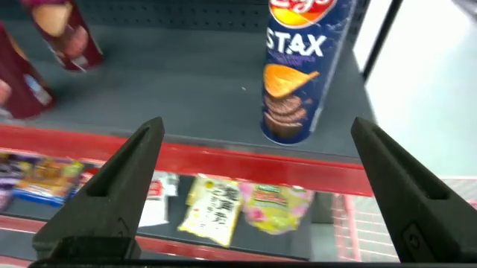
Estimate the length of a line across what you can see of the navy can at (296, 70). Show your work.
Real span ≈ 6.4 cm
Edge pixels: (265, 68), (333, 73)
Span in pixels = √((333 − 265)² + (73 − 68)²) = 68 px
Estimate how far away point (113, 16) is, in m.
0.506
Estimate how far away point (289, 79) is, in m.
0.227
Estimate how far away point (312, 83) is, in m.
0.228
